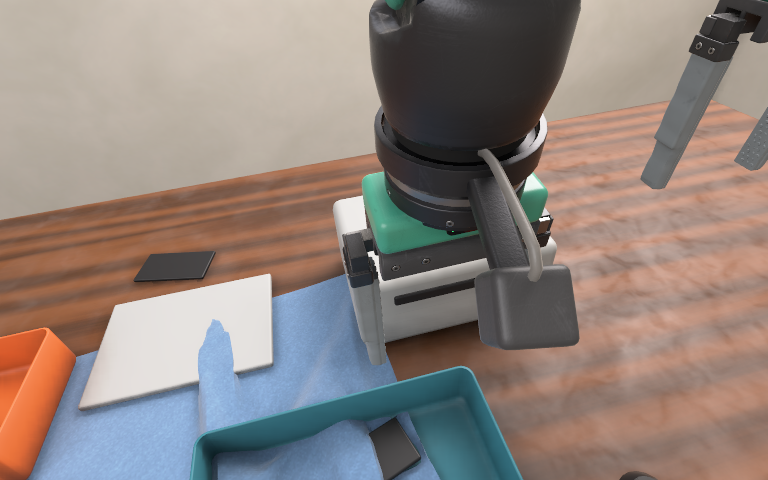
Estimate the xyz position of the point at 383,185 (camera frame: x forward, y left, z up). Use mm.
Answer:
(190, 0, 26)

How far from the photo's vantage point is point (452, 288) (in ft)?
1.231

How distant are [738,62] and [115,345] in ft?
7.794

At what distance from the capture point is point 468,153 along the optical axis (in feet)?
0.476

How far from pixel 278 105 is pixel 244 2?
0.324 metres

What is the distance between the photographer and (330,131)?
1.537 m

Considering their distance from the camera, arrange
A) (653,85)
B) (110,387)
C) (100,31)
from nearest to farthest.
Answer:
(110,387), (100,31), (653,85)

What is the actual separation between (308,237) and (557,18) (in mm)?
472

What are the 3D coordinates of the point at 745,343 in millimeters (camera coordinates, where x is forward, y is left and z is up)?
(386, -345, -99)

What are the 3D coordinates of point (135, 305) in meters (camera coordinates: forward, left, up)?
(0.466, 0.286, -0.075)

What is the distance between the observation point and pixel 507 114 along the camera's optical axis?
12.9 cm

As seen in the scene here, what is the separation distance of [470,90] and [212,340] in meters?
0.391

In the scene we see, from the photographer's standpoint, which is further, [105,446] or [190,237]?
[190,237]

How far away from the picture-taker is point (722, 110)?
0.759 m

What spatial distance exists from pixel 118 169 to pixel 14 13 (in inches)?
19.67

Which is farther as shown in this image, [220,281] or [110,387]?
[220,281]

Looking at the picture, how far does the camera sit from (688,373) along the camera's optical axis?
1.205 feet

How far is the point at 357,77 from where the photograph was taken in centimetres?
143.6

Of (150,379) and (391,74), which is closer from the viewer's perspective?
(391,74)

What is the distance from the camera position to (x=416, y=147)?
0.497ft

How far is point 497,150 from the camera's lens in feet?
0.481

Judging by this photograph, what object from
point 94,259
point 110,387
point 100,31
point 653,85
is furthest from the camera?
point 653,85

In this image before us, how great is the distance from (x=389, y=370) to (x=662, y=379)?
24.7 centimetres
